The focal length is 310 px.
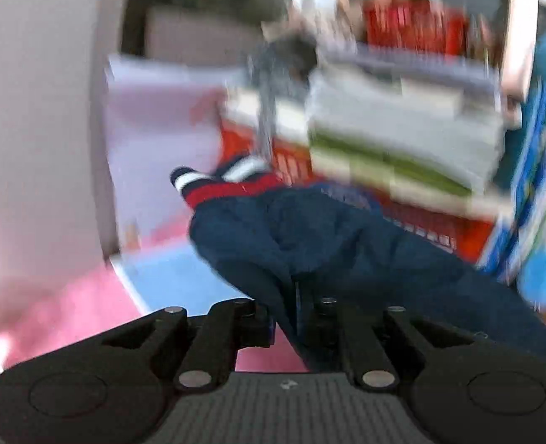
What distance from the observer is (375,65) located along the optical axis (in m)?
0.297

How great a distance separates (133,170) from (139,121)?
0.056 meters

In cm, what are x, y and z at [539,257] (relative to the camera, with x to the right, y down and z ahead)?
(32.1, 4.7, 27.3)

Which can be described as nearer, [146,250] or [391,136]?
[391,136]

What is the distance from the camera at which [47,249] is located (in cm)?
24.0

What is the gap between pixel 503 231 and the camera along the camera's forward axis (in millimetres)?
305

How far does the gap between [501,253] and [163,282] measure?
39.7cm

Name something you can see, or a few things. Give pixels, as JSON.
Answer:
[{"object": "navy sleeve", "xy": [331, 242]}]

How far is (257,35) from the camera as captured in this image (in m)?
0.431

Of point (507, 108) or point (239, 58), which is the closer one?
point (507, 108)

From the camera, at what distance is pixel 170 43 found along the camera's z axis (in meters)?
0.311

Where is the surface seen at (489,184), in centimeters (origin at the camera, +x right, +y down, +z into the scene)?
(19.7, -3.3, 23.4)

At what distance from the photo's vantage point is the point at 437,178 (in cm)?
25.5

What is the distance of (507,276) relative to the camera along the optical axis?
0.315 metres

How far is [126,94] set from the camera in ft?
0.895

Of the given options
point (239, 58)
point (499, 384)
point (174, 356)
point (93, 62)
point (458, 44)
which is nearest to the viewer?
point (499, 384)

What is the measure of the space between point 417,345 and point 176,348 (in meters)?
0.063

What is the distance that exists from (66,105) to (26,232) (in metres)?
0.119
